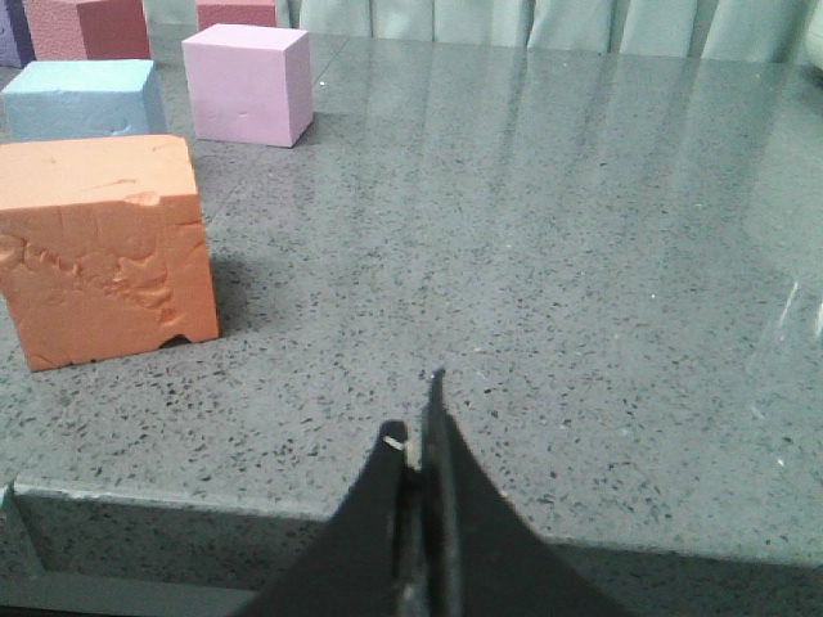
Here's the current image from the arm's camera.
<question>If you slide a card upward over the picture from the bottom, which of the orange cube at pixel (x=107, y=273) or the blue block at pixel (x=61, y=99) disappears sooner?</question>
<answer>the orange cube</answer>
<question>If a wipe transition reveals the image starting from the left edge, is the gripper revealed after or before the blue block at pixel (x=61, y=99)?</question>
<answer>after</answer>
